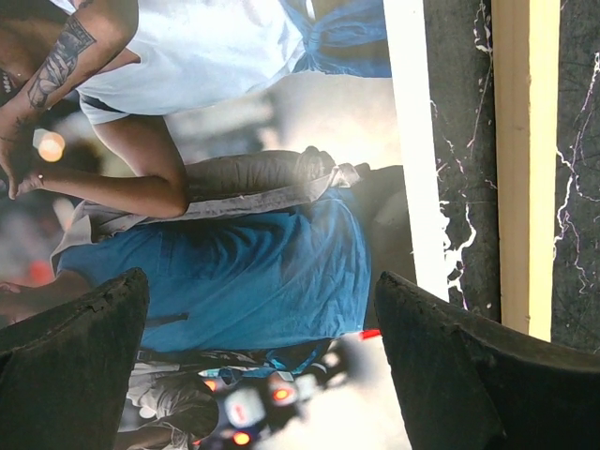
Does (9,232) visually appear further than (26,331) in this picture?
Yes

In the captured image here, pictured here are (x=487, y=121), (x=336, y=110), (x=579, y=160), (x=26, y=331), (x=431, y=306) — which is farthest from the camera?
(x=579, y=160)

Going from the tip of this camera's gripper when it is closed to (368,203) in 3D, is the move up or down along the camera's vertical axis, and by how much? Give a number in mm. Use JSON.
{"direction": "up", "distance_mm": 29}

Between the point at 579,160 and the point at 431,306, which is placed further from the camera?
the point at 579,160

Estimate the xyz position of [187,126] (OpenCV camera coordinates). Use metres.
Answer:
(-0.044, -0.039, 0.155)

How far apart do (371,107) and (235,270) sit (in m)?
0.093

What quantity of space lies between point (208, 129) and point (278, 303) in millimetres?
88

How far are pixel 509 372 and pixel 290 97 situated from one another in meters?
0.127

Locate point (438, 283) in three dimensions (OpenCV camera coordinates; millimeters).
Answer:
(73, 31, 220)

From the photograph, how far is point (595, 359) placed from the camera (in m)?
0.075

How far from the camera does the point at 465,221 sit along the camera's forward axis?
8.61 inches

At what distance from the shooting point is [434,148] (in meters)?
0.198

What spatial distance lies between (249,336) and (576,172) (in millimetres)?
196

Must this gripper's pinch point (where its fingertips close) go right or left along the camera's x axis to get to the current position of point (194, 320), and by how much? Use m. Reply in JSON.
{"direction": "left", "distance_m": 0.034}

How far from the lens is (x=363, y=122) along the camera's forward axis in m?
0.178

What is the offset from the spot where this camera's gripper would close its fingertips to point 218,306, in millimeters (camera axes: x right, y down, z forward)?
(-23, 18, 37)

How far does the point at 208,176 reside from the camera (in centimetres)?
16.4

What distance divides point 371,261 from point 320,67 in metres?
0.094

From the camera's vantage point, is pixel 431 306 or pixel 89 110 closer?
pixel 431 306

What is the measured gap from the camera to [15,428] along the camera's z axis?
6.7 cm

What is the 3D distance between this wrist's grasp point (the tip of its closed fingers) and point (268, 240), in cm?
3.6

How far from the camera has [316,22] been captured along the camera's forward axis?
0.158 m

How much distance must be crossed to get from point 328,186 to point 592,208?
0.166 meters

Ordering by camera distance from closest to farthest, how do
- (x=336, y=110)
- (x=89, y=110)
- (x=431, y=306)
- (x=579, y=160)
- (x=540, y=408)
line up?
1. (x=540, y=408)
2. (x=431, y=306)
3. (x=89, y=110)
4. (x=336, y=110)
5. (x=579, y=160)

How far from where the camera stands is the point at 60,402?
82mm

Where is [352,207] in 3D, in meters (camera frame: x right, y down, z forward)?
(0.024, -0.008, 0.190)

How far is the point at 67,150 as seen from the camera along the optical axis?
0.144 metres
